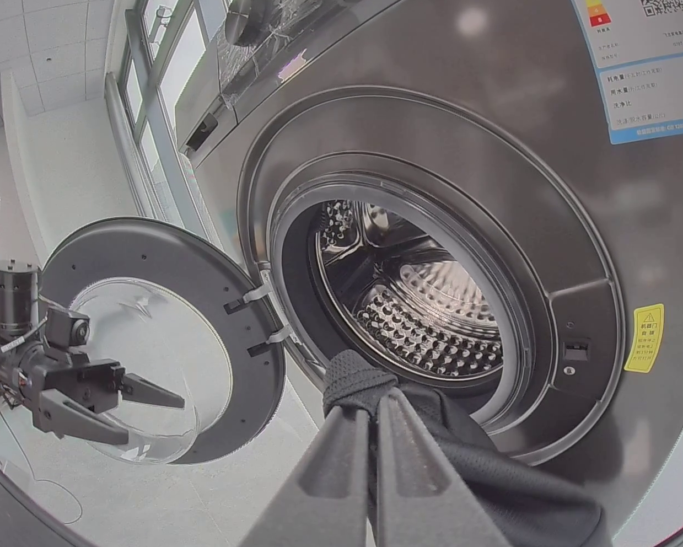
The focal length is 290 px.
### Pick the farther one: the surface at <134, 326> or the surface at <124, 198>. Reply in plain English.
Checking the surface at <134, 326> against the surface at <124, 198>, the farther from the camera turns out to be the surface at <124, 198>.

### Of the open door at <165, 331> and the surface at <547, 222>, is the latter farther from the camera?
no

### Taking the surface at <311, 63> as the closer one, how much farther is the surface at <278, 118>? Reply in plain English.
From the viewpoint, the surface at <278, 118> is farther than the surface at <311, 63> by approximately 5.7 centimetres.

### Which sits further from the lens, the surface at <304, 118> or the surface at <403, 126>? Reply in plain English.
Comparing the surface at <304, 118> and the surface at <403, 126>, the more distant object is the surface at <304, 118>.

